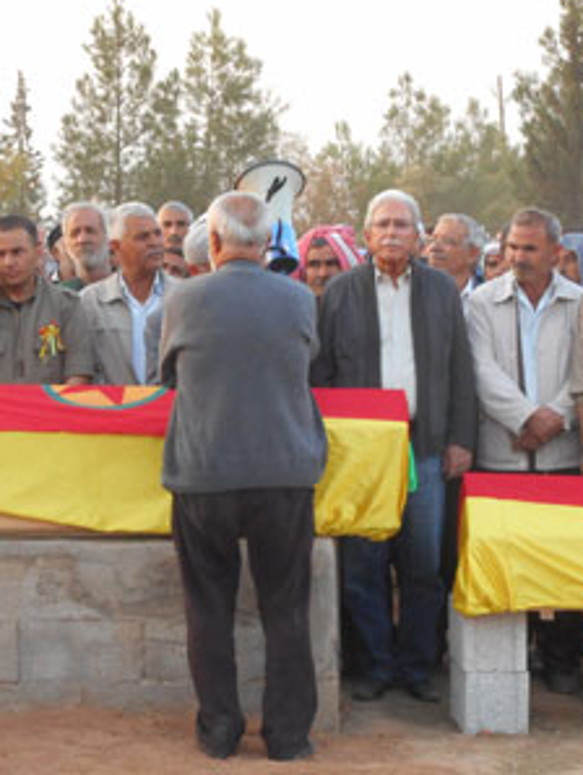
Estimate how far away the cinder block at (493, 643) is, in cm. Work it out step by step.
Endpoints: (448, 639), (528, 639)
True size ≈ 33.5 cm
Apparent size = 528 − 448 = 80 px
Focal length ≈ 1460 px
Depth = focal length × true size / apparent size = 1460 × 33.5 / 80 = 611.4 cm
